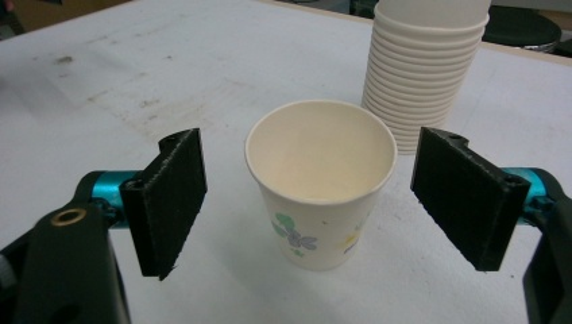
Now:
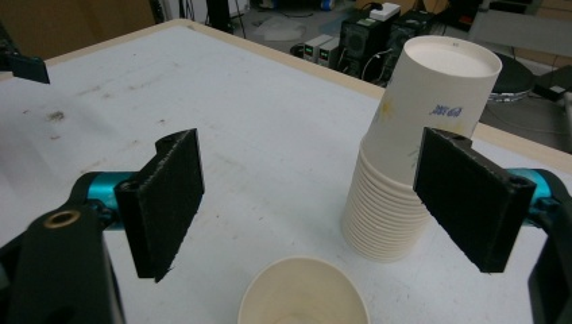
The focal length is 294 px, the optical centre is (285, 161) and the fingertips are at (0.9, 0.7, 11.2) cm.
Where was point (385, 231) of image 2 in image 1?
[408, 105]
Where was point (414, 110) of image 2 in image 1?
out of view
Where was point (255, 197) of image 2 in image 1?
[266, 109]
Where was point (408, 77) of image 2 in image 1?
out of view
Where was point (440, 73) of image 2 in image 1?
out of view
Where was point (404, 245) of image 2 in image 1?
[430, 124]
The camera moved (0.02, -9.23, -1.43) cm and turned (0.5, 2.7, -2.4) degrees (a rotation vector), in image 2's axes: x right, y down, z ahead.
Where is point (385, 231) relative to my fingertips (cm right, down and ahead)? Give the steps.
Same point in image 1: (408, 105)
Lens distortion: small
Corrected for the turn = (408, 105) rotated by (-0.5, -2.7, 2.4) degrees = (394, 113)
Disparity in y = 113 - 231 = -118 px
Pixels from centre = 113 - 161 = -48 px
Depth = (focal length * move down - pixels from centre * move ahead) / disparity = (294 * (-9.23) - (-48) * (-1.43)) / (-118) = (-2713.62 - 68.64) / (-118) = -2782.26 / (-118) = 23.6 cm
Right of the camera = (x - centre x) * depth / focal length = (385 - 285) * 23.6 / 294 = 8.0 cm
Down from the camera = (y - centre y) * depth / focal length = (231 - 161) * 23.6 / 294 = 5.6 cm
From the fingertips = (right, down, depth) - fingertips = (8.0, 5.6, 23.6) - (0.9, 0.7, 11.2) = (7.1, 4.9, 12.4) cm
Would the fingertips close on that exact spot? no
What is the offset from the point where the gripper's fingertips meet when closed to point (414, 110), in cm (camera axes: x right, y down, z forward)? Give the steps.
Same point in image 1: out of view, so can't triangulate
Depth: about 17.2 cm
Right of the camera = (x - centre x) * depth / focal length = (414 - 285) * 17.2 / 294 = 7.5 cm
Down from the camera = (y - centre y) * depth / focal length = (110 - 161) * 17.2 / 294 = -3.0 cm
From the fingertips = (right, down, depth) - fingertips = (7.5, -3.0, 17.2) - (0.9, 0.7, 11.2) = (6.6, -3.7, 6.0) cm
Would the fingertips close on that exact spot? no
